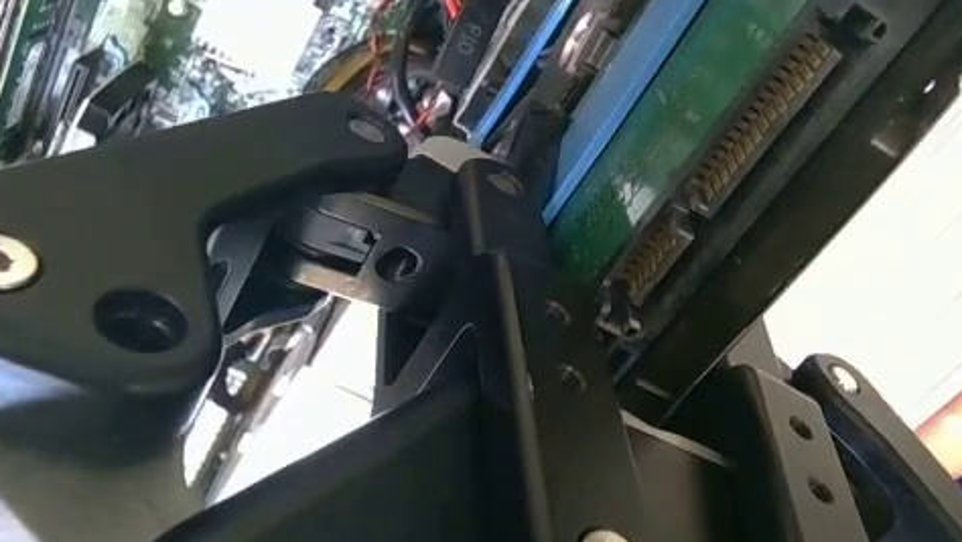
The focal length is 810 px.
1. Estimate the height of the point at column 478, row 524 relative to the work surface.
0.309 metres.
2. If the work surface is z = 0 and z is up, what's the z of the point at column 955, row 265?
0.000 metres.
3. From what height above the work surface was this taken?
0.355 metres.
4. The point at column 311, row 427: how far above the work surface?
0.152 metres.
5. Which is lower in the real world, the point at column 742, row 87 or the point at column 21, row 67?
The point at column 21, row 67.
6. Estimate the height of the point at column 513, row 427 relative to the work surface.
0.302 metres.
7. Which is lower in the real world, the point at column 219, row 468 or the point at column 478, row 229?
The point at column 219, row 468.
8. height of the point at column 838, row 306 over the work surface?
0.000 metres.
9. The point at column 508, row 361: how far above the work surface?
0.293 metres.
